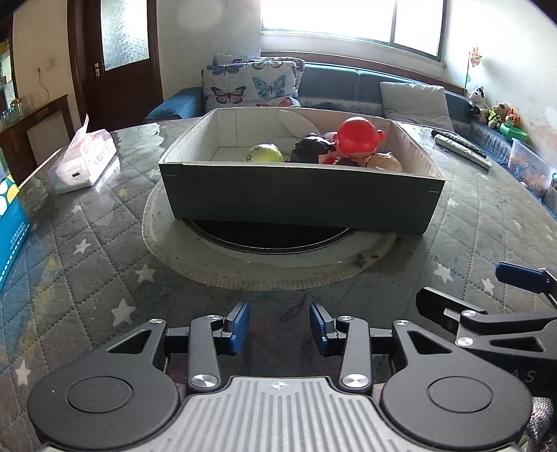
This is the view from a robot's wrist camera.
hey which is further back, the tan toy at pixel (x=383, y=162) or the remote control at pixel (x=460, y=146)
remote control
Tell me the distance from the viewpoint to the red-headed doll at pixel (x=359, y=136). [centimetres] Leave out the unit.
24.4
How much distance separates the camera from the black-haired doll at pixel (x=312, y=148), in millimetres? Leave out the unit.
269
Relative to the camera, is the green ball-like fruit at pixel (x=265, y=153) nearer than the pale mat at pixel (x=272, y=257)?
No
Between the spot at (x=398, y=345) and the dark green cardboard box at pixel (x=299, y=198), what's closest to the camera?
spot at (x=398, y=345)
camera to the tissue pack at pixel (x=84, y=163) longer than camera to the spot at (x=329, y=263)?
Yes
